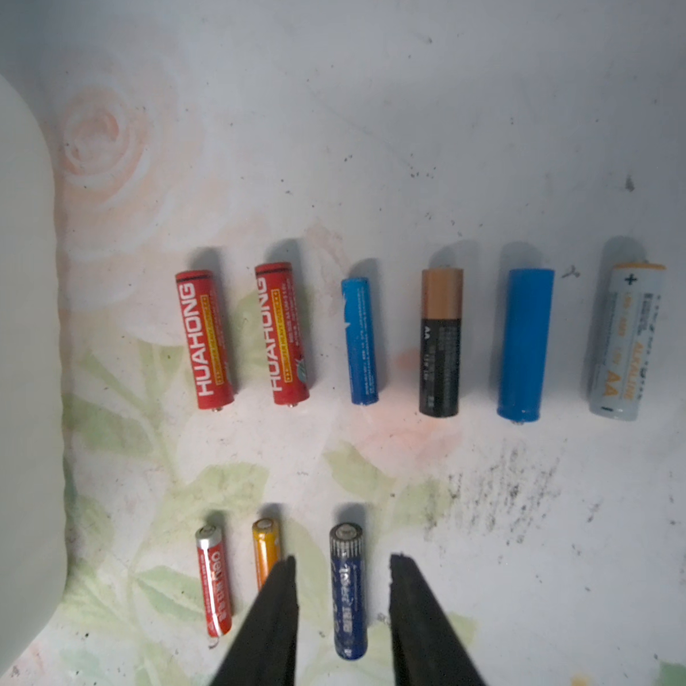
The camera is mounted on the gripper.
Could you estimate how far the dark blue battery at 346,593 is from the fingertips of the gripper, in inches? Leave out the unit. 2.6
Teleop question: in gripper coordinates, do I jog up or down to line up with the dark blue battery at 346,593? down
